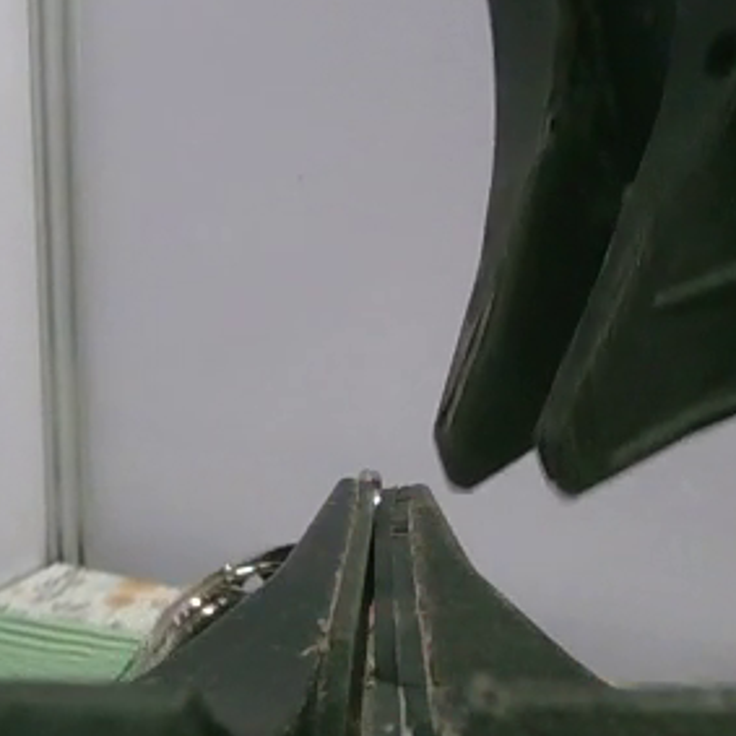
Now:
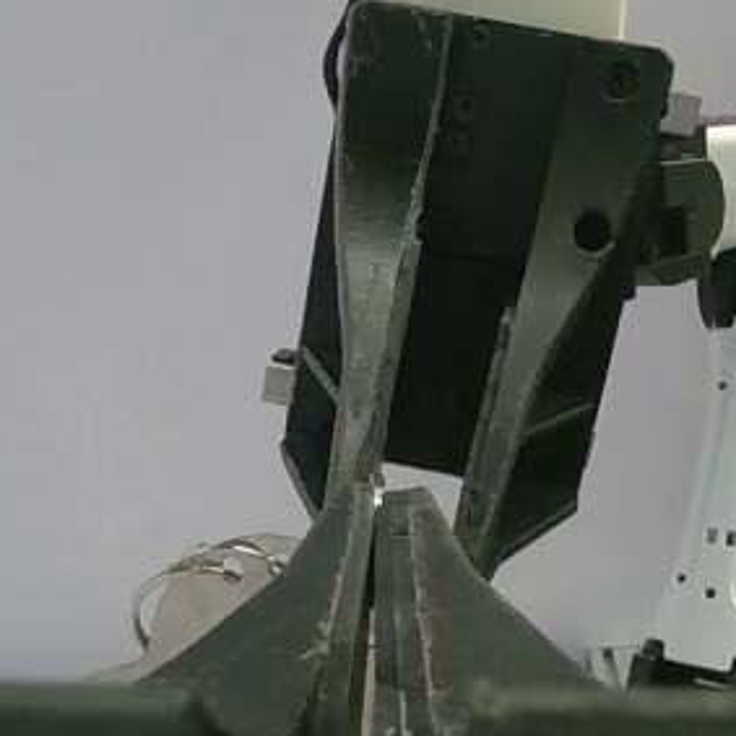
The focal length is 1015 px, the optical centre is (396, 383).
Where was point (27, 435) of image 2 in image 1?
[325, 376]
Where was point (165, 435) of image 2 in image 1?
hidden
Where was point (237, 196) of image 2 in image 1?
hidden
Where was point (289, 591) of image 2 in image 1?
on the gripper
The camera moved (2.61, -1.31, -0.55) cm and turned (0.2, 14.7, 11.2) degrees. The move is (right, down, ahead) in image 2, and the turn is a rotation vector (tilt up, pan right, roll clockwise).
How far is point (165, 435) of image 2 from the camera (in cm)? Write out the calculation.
In image 1: hidden, so can't triangulate
Depth ≈ 84.5 cm
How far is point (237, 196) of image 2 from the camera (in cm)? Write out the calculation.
In image 1: hidden, so can't triangulate
Depth ≈ 79.9 cm
